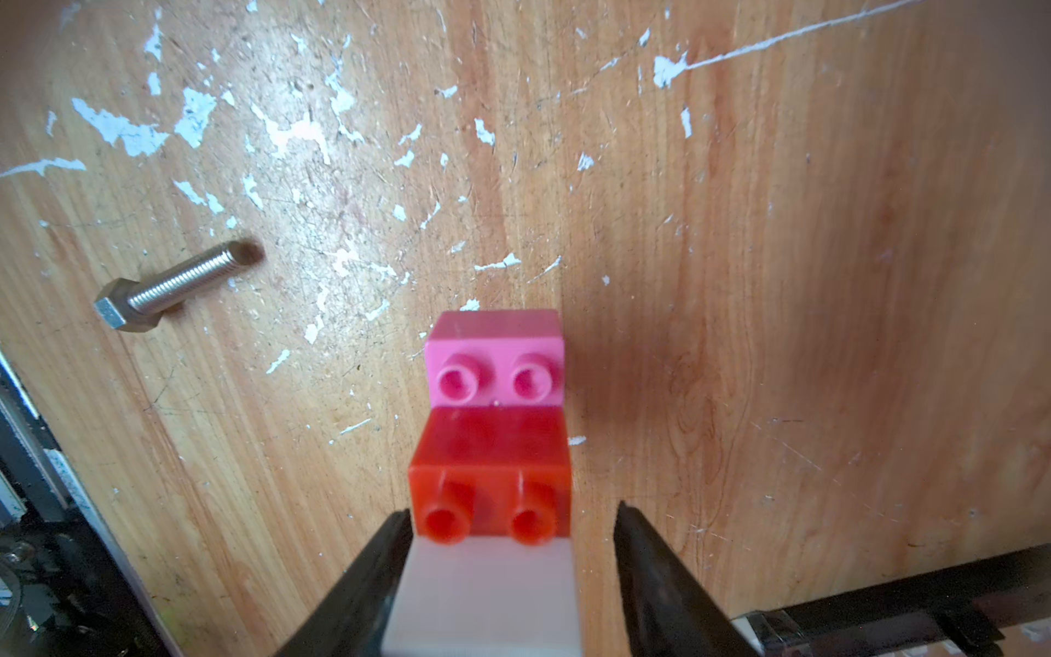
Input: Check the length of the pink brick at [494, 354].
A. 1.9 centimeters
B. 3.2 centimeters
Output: B.
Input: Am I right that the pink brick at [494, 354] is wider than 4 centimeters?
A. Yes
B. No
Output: B.
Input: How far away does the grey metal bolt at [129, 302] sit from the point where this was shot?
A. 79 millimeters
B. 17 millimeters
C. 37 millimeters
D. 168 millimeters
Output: D.
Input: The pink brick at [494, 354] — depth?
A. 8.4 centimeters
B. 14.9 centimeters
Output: A.
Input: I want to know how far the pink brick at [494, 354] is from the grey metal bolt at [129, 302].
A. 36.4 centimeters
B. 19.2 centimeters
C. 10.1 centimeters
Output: B.
